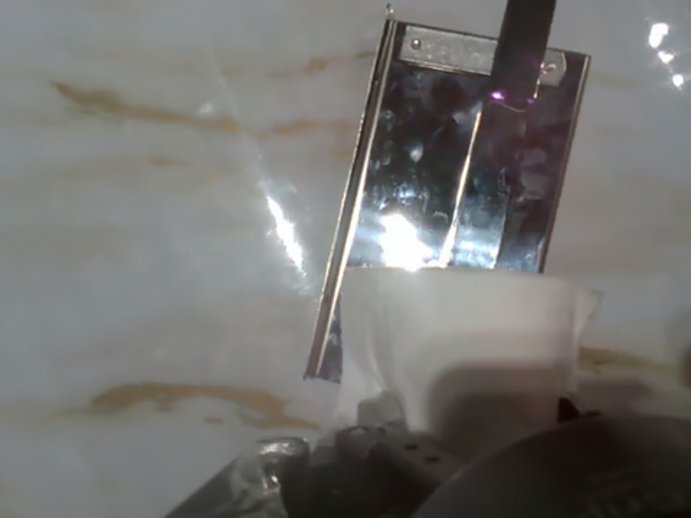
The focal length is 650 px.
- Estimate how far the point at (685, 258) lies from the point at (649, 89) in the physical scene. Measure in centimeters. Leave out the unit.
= 8.5
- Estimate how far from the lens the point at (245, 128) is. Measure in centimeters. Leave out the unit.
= 32.5
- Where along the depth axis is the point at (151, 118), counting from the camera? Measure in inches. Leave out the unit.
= 12.9
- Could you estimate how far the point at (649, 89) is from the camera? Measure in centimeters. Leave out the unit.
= 32.2
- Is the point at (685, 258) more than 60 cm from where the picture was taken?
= Nope.
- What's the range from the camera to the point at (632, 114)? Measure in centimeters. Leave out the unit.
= 32.2
